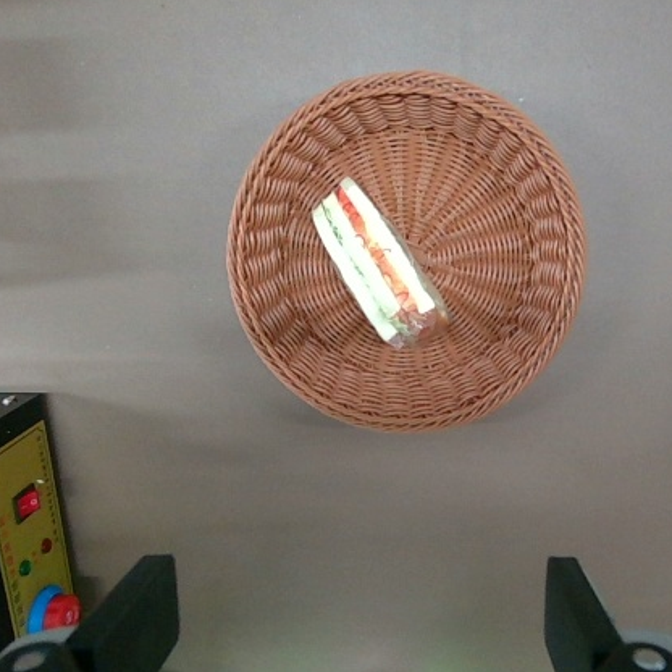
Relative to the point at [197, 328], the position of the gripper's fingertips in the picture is lower.
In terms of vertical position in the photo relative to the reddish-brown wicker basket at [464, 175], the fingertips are further down.
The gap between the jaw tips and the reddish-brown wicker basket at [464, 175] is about 43cm.
